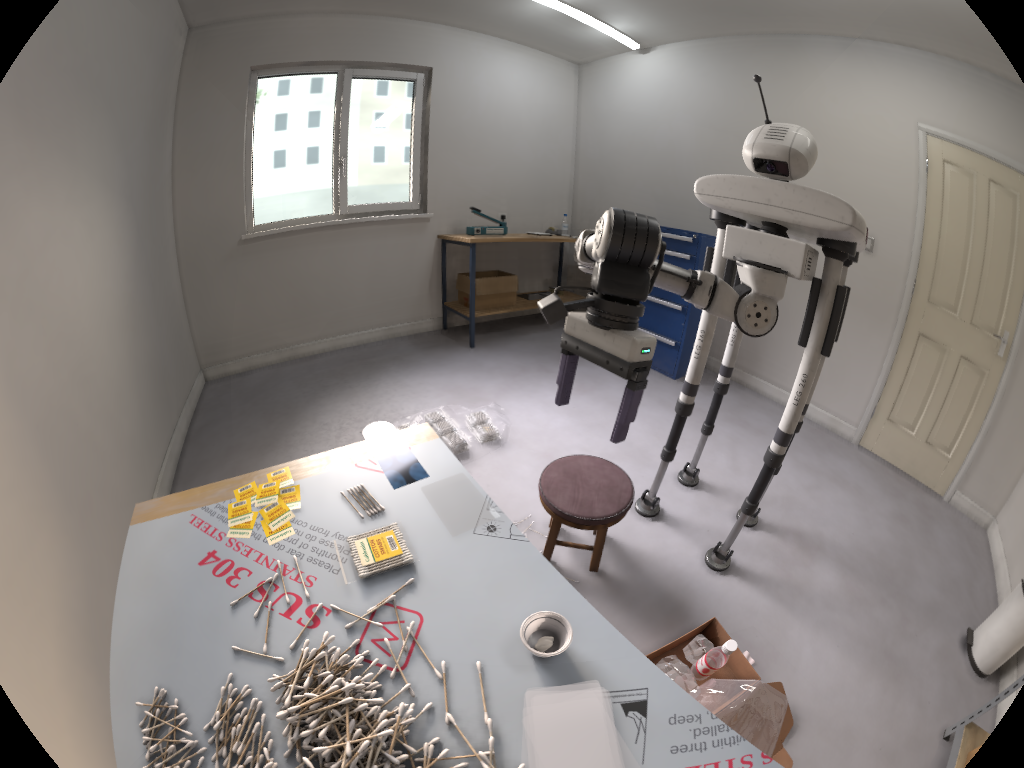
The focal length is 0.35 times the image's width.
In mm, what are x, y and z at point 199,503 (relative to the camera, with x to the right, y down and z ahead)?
(-531, 203, 420)

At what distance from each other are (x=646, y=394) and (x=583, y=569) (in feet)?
4.24

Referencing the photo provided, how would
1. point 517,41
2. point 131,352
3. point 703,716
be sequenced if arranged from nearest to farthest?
point 703,716 → point 131,352 → point 517,41

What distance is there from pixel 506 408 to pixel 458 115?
2.26 meters

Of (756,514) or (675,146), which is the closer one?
(756,514)

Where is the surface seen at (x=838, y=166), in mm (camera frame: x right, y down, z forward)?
(1935, -1289, 1194)

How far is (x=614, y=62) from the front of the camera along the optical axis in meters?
2.16

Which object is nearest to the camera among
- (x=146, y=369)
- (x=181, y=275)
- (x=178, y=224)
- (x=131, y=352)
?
(x=131, y=352)

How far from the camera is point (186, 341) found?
5.383ft

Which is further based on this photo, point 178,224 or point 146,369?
point 178,224

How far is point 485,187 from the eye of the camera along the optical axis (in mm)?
2606

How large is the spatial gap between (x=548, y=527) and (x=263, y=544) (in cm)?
92.5

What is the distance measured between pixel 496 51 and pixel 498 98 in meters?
0.47

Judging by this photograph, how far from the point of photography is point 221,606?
0.926ft

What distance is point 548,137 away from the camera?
2688 mm

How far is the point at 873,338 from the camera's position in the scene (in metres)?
1.33

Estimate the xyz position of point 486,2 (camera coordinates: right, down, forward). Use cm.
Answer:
(-17.4, -260.3, 143.3)

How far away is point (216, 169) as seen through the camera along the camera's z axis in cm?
143.1

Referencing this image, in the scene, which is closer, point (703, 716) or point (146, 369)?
point (703, 716)

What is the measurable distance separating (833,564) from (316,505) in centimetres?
164.2

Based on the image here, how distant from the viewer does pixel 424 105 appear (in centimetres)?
208.9

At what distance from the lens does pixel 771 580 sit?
853mm

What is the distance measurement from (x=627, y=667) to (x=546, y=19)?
10.817 feet
